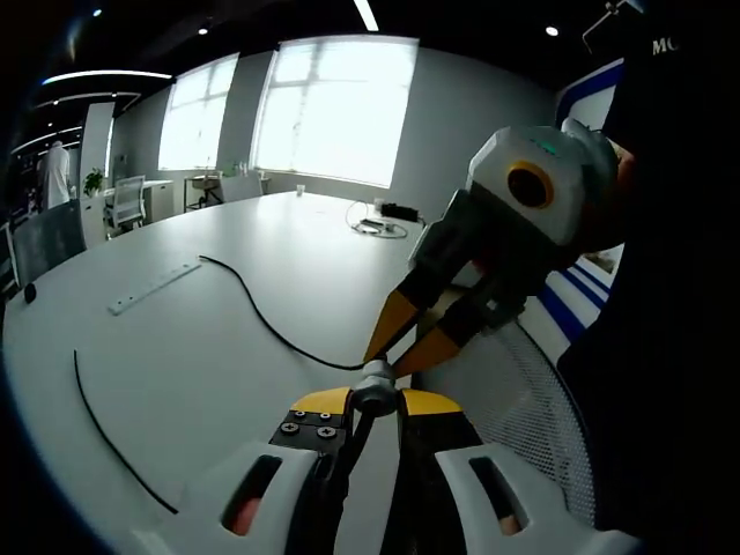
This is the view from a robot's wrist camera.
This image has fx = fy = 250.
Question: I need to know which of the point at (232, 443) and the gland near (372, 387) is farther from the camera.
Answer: point at (232, 443)

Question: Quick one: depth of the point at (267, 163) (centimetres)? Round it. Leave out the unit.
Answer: 256

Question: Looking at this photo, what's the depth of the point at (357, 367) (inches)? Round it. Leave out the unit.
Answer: 14

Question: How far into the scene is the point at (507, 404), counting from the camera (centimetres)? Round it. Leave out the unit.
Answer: 20

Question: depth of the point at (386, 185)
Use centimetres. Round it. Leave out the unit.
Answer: 239

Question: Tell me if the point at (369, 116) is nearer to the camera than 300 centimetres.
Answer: Yes

